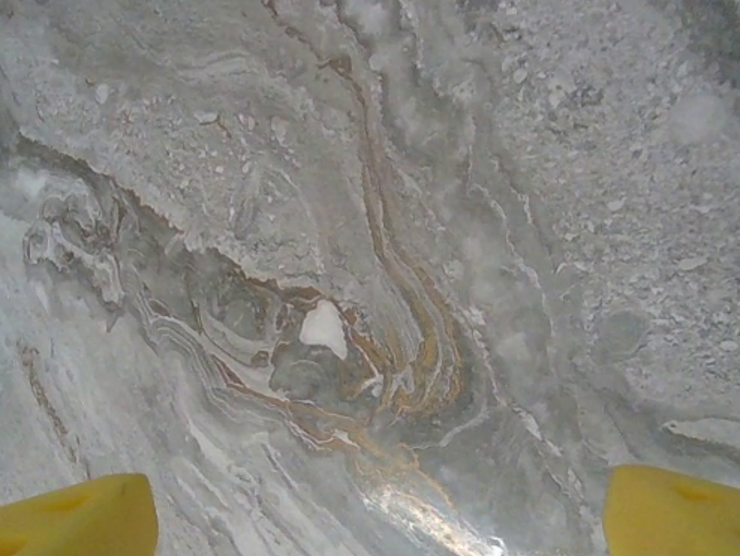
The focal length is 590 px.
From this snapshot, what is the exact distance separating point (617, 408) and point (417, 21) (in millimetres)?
128

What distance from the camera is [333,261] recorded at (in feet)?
0.657

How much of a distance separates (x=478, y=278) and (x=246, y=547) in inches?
5.53

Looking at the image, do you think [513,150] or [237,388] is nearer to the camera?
[513,150]

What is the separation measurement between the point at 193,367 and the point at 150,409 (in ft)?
0.122

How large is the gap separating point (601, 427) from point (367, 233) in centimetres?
9.1

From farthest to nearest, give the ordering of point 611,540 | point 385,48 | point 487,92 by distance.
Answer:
point 385,48
point 487,92
point 611,540

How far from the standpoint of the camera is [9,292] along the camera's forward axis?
0.340 m

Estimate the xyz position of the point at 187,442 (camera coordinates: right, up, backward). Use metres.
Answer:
(-0.076, -0.069, -0.244)

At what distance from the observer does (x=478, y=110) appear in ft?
0.556

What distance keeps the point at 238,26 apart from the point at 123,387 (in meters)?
0.168

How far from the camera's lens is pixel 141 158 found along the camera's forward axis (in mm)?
266

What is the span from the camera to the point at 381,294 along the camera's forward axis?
0.188 m

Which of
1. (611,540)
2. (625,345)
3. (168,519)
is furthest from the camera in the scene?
(168,519)

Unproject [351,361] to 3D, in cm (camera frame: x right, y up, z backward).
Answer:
(-0.6, -2.8, -19.5)

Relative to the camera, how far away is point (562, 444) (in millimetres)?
154

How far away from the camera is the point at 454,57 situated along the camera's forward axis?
17.4 cm

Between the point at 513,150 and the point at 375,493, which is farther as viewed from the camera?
the point at 375,493

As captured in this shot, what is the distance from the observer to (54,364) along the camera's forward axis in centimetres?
30.9

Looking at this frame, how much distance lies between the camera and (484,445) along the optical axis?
16.7 cm

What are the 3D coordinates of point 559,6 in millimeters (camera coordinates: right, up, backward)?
(51, 73, -156)

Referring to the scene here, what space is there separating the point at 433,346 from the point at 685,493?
0.331 ft
